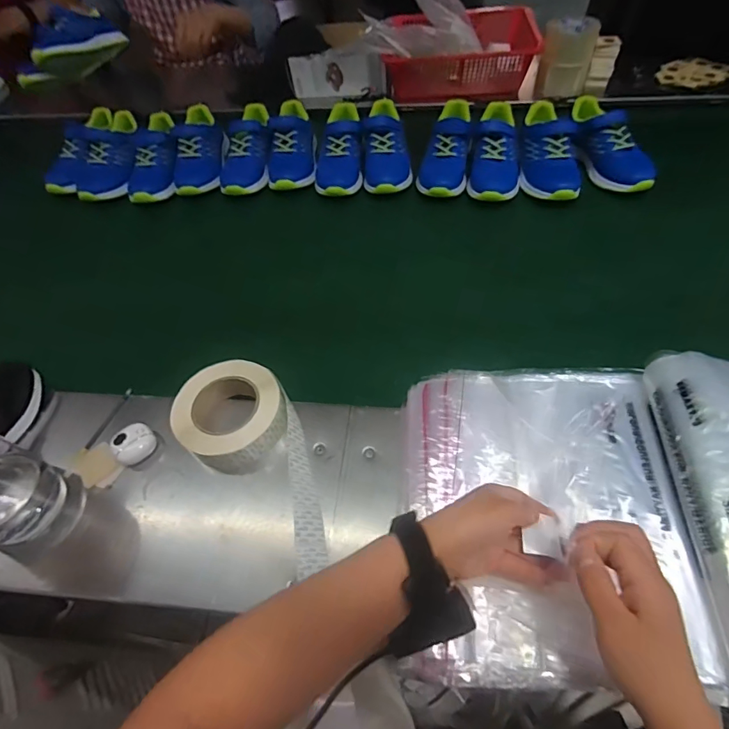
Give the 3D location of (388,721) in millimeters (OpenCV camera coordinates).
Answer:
(26, 374, 472)

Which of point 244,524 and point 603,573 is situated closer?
point 603,573

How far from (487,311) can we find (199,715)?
76.9cm

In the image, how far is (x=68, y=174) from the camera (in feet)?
3.006

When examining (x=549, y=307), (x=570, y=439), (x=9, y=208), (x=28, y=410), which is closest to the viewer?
(x=570, y=439)

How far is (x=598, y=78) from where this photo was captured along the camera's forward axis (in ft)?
3.143

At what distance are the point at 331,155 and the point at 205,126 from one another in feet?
0.962

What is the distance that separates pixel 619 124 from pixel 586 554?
78.9 cm

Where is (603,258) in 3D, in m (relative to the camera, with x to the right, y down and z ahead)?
(0.412, -0.183, 0.753)

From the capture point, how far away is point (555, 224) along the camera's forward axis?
795 millimetres

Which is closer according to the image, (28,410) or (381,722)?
(381,722)

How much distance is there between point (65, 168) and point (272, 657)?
103.2 cm

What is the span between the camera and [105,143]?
35.82 inches

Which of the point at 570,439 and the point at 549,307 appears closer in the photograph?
the point at 570,439

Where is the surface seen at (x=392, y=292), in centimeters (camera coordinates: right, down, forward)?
(6.0, -15.2, 93.9)

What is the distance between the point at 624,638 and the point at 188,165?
3.188ft

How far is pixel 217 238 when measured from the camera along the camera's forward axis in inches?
37.29

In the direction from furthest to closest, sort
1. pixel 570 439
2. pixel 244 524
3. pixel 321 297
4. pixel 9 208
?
pixel 9 208 → pixel 321 297 → pixel 244 524 → pixel 570 439

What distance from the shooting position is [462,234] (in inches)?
34.25

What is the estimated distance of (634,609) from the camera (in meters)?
0.288

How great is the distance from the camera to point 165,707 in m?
0.267

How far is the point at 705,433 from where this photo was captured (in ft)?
1.328

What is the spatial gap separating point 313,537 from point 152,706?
218mm
